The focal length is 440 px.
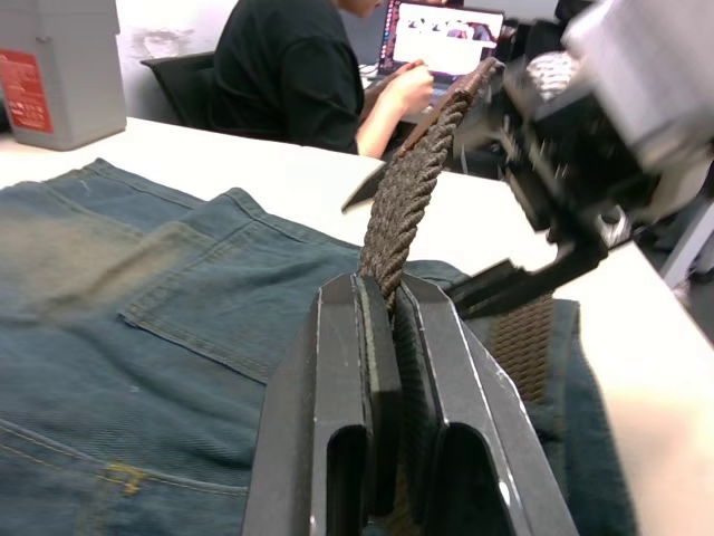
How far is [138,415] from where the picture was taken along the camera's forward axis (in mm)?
210

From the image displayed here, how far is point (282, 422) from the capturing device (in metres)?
0.059

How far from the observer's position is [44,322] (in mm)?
258

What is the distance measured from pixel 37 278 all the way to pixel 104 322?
7.5 cm

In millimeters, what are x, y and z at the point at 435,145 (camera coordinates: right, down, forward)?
(19, -29, 102)

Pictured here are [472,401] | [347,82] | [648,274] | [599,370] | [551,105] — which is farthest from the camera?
[347,82]

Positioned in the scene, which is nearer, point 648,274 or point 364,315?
point 364,315

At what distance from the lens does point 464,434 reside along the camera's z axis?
5.8 centimetres

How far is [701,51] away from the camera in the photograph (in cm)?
9.9

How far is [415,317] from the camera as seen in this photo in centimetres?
7.2

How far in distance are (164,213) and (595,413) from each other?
1.217 feet

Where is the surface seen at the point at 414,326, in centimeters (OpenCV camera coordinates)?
(1.0, 0.9, 7.1)

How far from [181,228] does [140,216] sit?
0.063 metres

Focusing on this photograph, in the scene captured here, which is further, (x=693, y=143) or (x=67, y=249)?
(x=67, y=249)

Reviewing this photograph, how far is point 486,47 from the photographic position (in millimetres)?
1427

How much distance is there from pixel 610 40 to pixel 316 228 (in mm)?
330

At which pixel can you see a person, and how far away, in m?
[297,68], 0.771 m

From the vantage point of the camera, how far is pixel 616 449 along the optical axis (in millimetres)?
234
